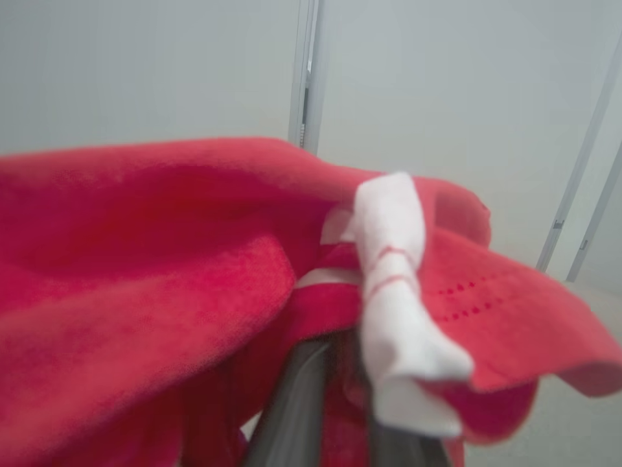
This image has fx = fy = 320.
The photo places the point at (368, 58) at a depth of 778 millimetres.
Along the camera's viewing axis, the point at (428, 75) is 836 millimetres out.
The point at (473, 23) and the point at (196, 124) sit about 762 millimetres from each other.
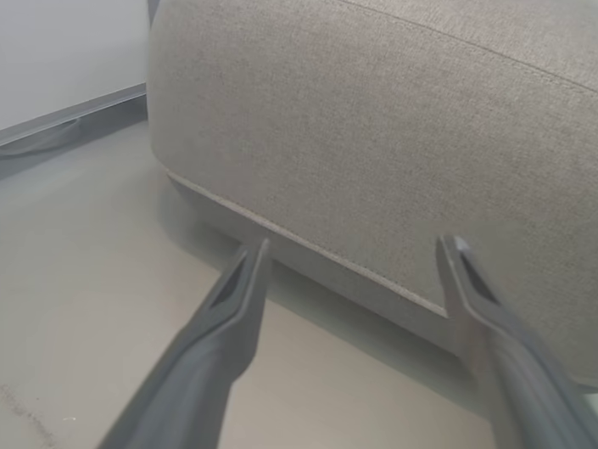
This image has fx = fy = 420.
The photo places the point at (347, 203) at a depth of 354 millimetres.
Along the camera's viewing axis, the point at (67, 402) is 400 millimetres out.
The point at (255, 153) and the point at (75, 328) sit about 254 millimetres from each other.
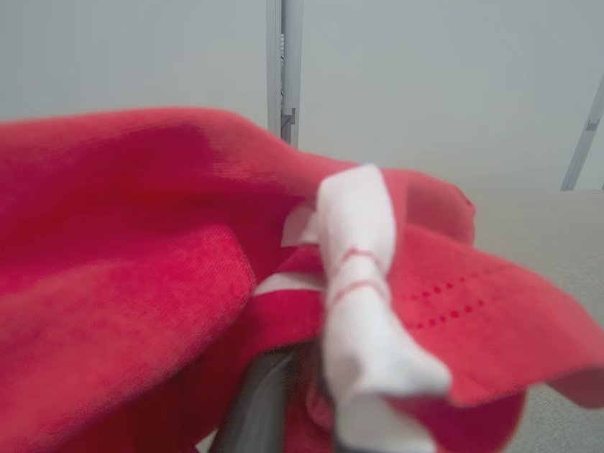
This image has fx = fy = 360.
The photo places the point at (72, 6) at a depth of 595 millimetres.
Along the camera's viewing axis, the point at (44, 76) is 619 millimetres out.
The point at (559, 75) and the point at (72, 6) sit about 1245 millimetres from each other.
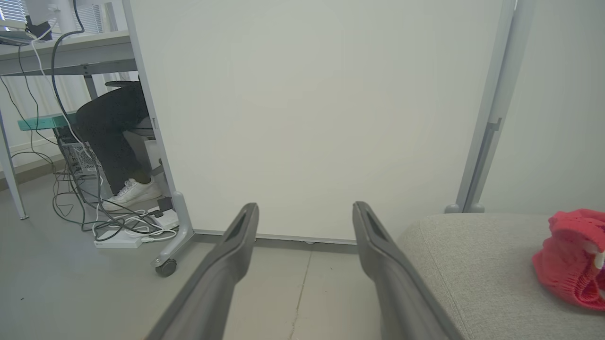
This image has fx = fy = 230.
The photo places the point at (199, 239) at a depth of 969 millimetres.
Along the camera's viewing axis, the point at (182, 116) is 741 millimetres out.
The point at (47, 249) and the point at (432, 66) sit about 1553 millimetres from each other.
